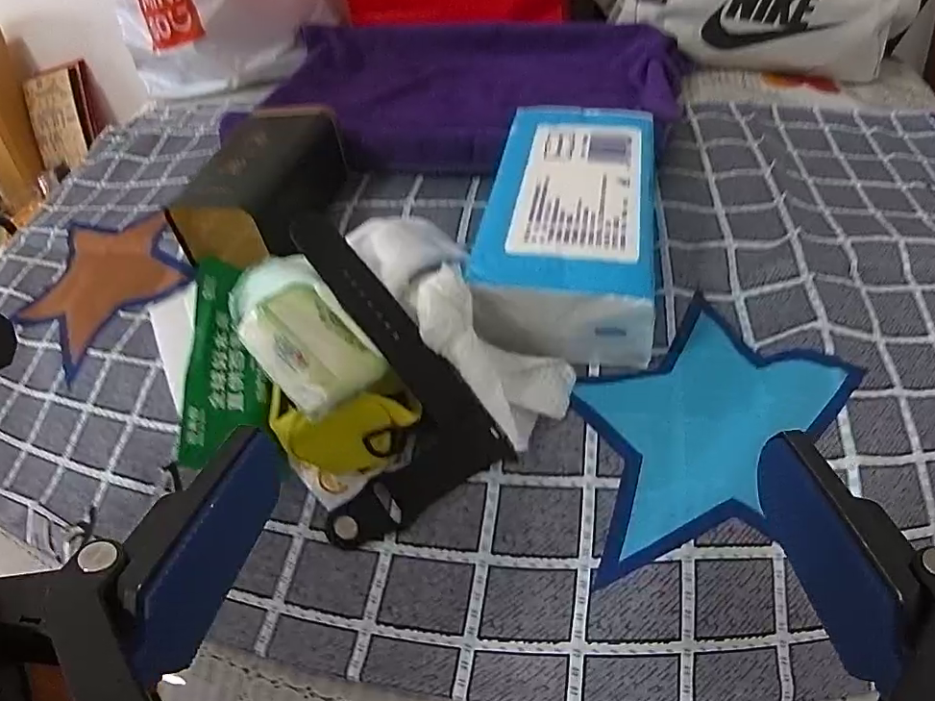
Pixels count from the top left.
Q: Where should a highlight box go to cover the blue star, right or left?
A: right
Q: After a top-bottom mirror of this image, would the blue star sit in the left or right half?
A: right
